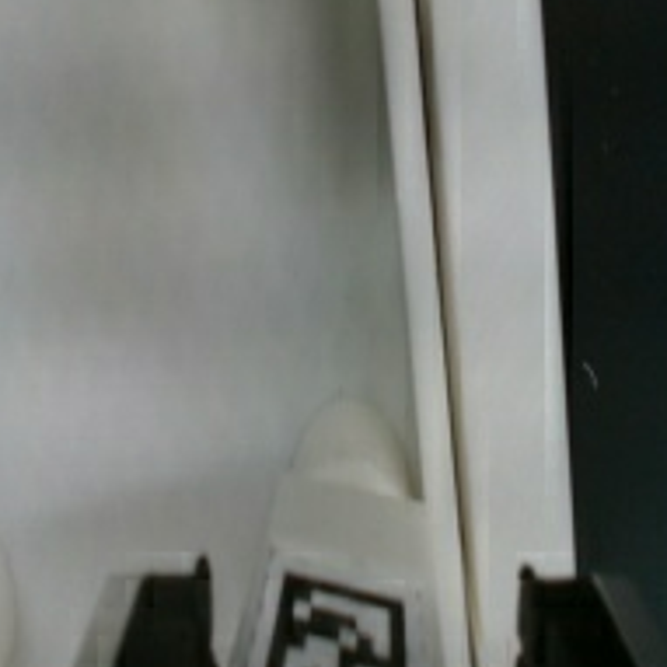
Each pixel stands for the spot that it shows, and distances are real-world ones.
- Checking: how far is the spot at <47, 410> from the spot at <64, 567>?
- roughly 3 cm
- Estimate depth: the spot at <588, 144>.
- roughly 13 cm
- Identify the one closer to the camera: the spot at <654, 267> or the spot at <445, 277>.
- the spot at <445, 277>
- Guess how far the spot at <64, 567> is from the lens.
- roughly 16 cm
